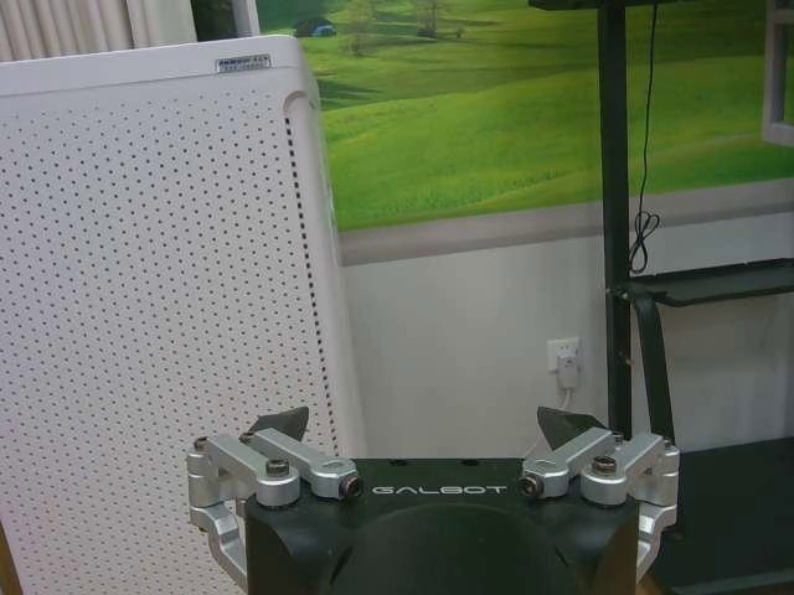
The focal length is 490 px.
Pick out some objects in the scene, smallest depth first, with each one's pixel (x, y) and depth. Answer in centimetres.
white perforated panel: [168, 274]; 67.9 cm
black metal rack: [738, 501]; 110.9 cm
green landscape picture: [434, 109]; 115.2 cm
black cable: [645, 223]; 120.3 cm
white power plug: [567, 372]; 126.6 cm
white wall socket: [565, 347]; 127.5 cm

